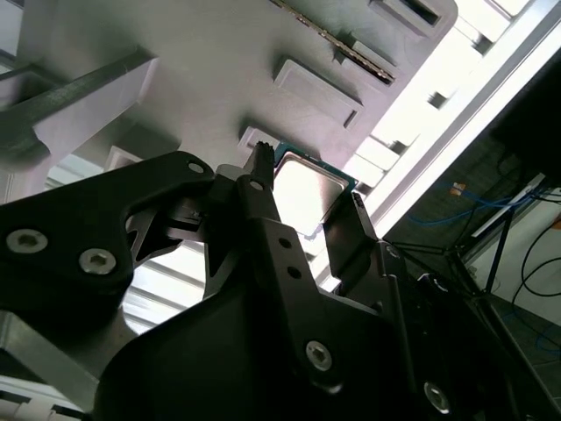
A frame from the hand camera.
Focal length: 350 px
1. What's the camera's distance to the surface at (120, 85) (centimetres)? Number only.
17.5
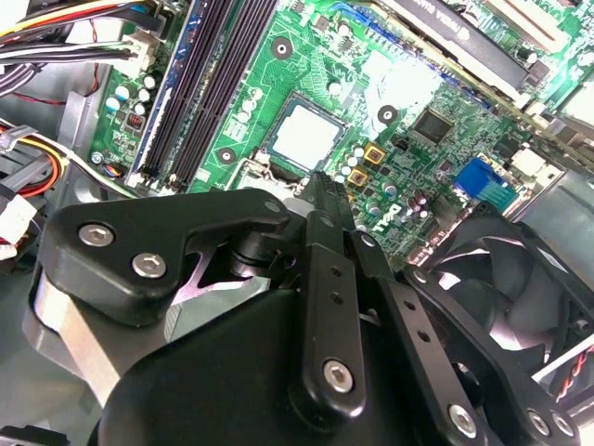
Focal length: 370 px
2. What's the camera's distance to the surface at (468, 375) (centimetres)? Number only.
9.9
